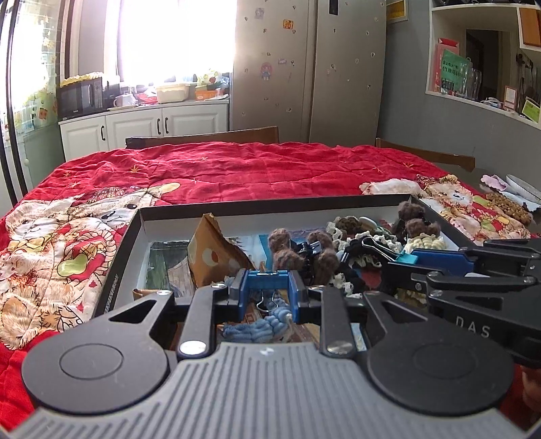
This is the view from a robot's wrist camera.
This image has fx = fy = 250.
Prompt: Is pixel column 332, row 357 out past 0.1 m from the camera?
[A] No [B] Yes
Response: [A] No

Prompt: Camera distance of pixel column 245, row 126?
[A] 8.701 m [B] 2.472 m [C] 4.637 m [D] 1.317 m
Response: [D] 1.317 m

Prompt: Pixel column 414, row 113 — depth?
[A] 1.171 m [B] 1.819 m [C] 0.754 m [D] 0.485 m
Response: [A] 1.171 m

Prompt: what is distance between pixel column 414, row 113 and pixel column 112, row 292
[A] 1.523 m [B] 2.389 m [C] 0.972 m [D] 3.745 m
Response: [A] 1.523 m

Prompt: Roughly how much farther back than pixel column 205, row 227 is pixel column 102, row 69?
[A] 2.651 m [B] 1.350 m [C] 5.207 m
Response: [B] 1.350 m

